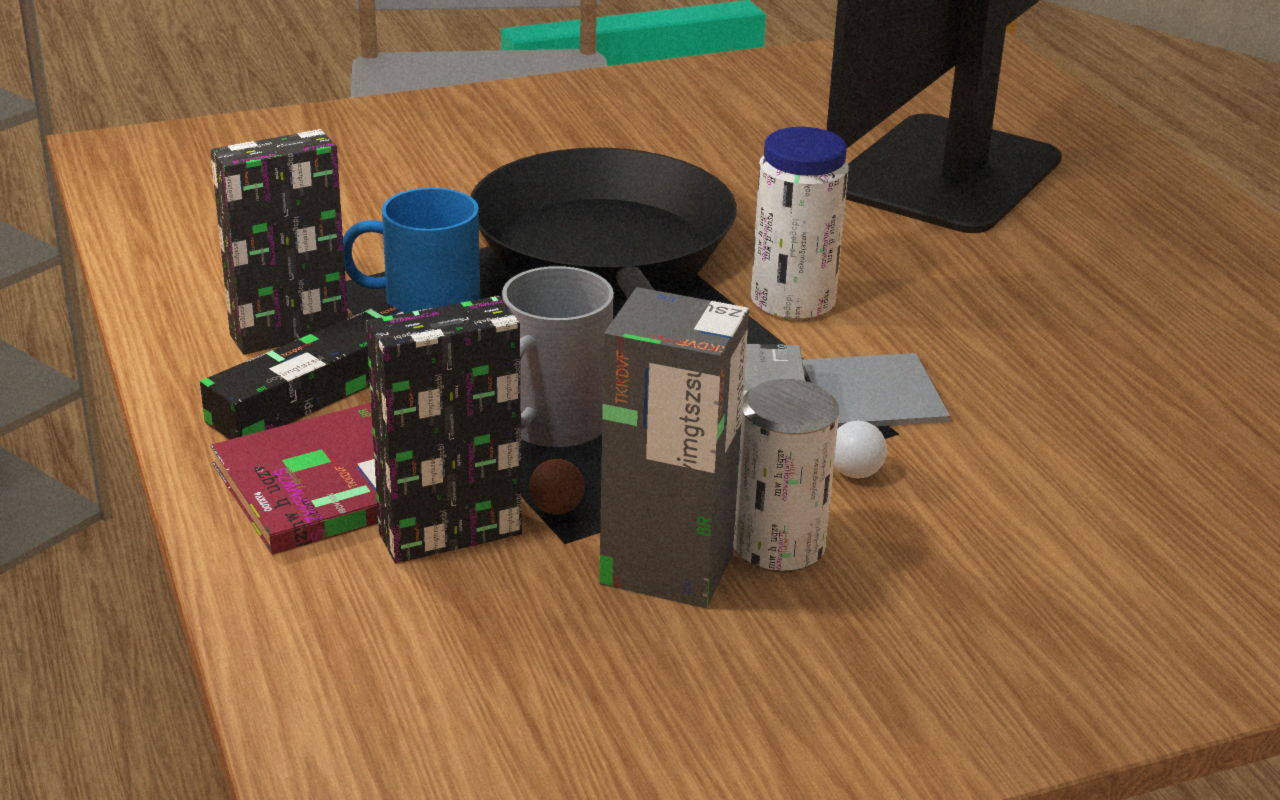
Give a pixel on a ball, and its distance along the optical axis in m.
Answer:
(859,449), 1.366 m

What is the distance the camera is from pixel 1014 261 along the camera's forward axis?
5.560ft

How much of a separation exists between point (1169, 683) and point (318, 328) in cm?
73.5

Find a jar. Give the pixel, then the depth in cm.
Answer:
(799, 223), 153.6 cm

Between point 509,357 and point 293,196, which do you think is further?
point 293,196

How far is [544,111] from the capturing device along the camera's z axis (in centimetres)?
195.2

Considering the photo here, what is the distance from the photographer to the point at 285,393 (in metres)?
1.419

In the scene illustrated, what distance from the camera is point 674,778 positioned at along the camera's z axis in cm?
111.9

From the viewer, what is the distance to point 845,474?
138.3 cm

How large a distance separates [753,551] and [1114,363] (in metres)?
0.429

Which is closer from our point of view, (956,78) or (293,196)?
(293,196)

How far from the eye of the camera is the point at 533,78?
2.026 metres

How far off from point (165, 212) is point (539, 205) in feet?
1.138

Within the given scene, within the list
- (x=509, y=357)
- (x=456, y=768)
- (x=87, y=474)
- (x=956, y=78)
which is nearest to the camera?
(x=456, y=768)

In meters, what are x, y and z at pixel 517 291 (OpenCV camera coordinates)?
(-0.093, -0.082, 1.418)

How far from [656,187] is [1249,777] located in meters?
1.243

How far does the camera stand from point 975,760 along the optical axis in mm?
1139

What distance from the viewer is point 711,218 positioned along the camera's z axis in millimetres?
1705

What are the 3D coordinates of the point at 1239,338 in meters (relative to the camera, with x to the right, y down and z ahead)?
(0.509, -0.052, 1.586)
